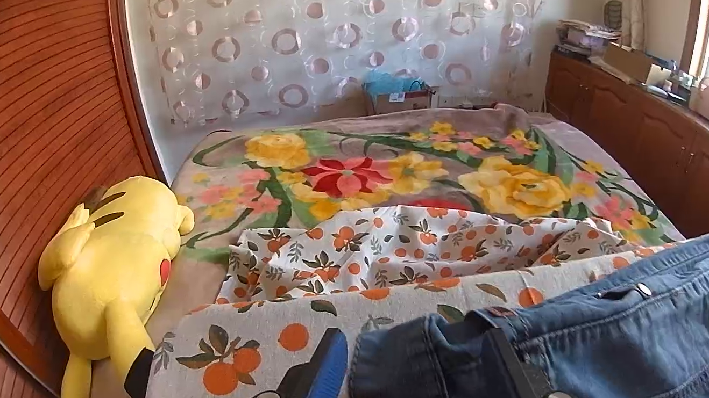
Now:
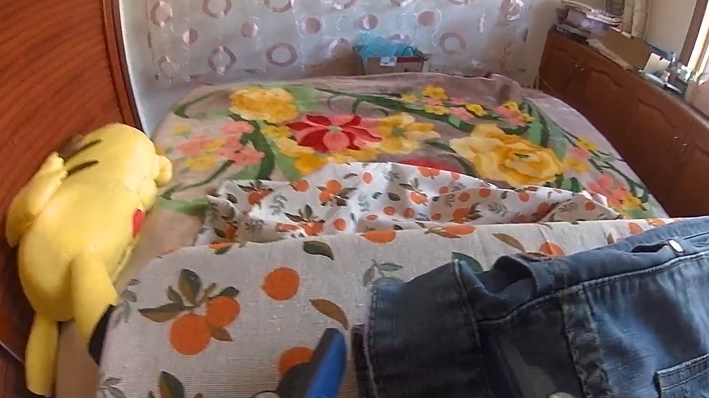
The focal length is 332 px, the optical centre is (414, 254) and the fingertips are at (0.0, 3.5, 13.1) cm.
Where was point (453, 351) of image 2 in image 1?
[421, 395]
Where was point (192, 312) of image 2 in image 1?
[221, 361]
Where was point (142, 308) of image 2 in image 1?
[178, 357]
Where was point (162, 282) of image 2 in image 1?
[195, 336]
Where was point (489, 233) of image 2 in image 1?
[472, 284]
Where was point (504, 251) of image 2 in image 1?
[484, 300]
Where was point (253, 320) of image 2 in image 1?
[272, 368]
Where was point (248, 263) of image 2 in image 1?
[266, 320]
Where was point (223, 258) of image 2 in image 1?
[245, 316]
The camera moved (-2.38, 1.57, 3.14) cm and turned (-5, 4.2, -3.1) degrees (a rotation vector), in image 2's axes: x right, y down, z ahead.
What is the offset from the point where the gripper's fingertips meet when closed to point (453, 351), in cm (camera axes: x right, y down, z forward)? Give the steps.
Match in image 1: (421, 395)
Lens distortion: small
Without the rotation = (421, 395) rotated by (5, -4.2, 3.1) degrees = (390, 362)
Shift in x = 390 - 453 = -63 px
Pixels from centre = 390 - 414 = -24 px
Depth = (focal length * move right - pixels from centre * move ahead) / shift = (332 * (-2.38) - (-24) * 3.14) / (-63) = (-790.16 - (-75.36)) / (-63) = -714.8 / (-63) = 11.3 cm
Right of the camera = (x - centre x) * depth / focal length = (453 - 414) * 11.3 / 332 = 1.3 cm
Down from the camera = (y - centre y) * depth / focal length = (351 - 254) * 11.3 / 332 = 3.3 cm
From the fingertips = (right, down, depth) - fingertips = (1.3, 3.3, 11.3) - (0.0, 3.5, 13.1) = (1.3, -0.2, -1.8) cm
If I closed now, would that point be between the fingertips? yes
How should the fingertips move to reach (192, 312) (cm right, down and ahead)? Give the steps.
Match in image 1: (221, 361)
Lens distortion: too large to triangulate
Estimated depth ~ 14.3 cm
Right of the camera ~ -11.6 cm
Down from the camera ~ 3.0 cm
From the fingertips = (right, down, depth) - fingertips = (-11.6, 3.0, 14.3) - (0.0, 3.5, 13.1) = (-11.6, -0.5, 1.2) cm
If I closed now, would that point be between the fingertips? no
